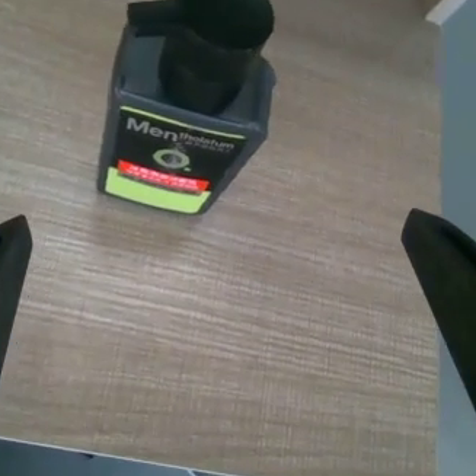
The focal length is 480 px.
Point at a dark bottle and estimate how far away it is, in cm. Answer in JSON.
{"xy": [194, 79], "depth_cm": 15.7}
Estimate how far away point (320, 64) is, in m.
0.333
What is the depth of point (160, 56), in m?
0.165
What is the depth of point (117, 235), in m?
0.258
